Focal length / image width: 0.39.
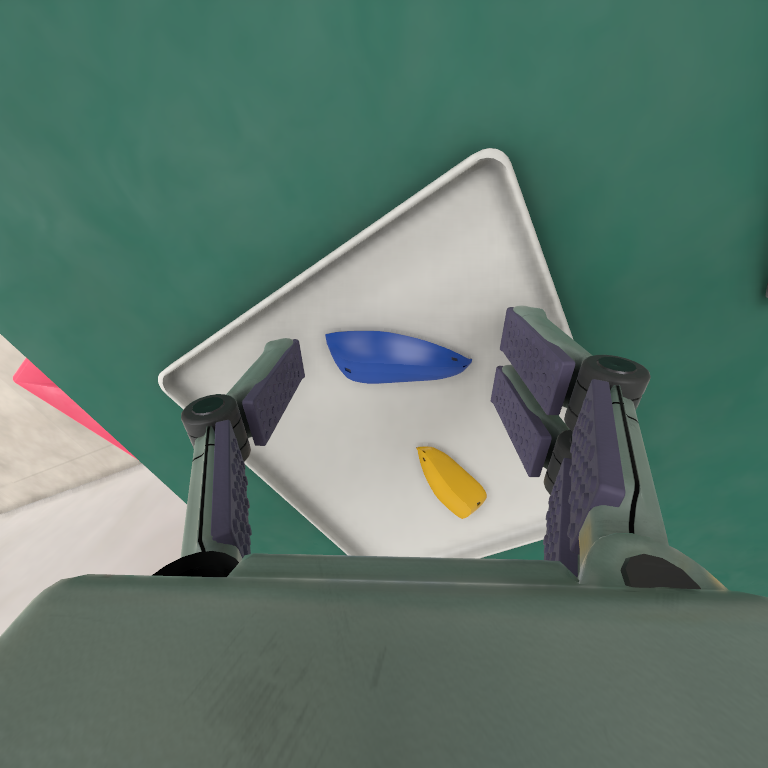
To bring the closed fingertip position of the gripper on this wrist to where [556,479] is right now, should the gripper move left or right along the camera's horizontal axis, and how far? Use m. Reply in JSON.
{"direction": "right", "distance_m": 0.043}

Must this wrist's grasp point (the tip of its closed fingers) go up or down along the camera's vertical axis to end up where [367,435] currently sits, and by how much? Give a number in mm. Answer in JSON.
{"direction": "down", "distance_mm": 37}

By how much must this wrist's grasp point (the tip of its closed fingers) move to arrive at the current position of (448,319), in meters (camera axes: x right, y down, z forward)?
(0.026, -0.027, 0.033)

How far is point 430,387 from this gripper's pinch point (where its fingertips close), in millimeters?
58

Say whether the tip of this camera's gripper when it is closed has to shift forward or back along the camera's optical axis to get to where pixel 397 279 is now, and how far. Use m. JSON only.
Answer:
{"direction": "forward", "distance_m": 0.023}

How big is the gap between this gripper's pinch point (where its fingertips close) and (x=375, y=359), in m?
0.041

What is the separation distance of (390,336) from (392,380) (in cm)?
2.6

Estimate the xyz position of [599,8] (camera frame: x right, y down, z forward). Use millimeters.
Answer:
(73, -126, 109)

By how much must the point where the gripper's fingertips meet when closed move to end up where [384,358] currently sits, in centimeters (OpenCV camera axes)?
(-0.6, -0.8, 3.8)

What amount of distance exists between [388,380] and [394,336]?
0.026 metres

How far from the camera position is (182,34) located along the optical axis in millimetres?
116

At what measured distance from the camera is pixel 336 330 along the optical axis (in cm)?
16.8

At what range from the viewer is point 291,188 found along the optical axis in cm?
13.9

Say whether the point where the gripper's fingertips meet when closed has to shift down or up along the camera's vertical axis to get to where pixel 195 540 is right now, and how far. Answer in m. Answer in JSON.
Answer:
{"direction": "down", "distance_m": 0.035}

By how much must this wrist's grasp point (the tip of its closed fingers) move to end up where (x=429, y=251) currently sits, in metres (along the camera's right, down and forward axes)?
(0.015, -0.055, 0.017)

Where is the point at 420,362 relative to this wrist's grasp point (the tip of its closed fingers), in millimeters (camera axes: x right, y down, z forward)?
(13, -6, 39)

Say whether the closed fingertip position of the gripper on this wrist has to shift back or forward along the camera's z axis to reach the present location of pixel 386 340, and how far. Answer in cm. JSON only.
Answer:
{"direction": "forward", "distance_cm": 3.7}

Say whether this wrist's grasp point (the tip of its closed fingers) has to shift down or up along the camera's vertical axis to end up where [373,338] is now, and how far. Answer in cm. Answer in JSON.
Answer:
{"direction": "up", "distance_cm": 1.8}

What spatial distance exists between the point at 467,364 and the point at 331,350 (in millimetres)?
72

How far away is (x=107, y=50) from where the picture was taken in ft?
0.389
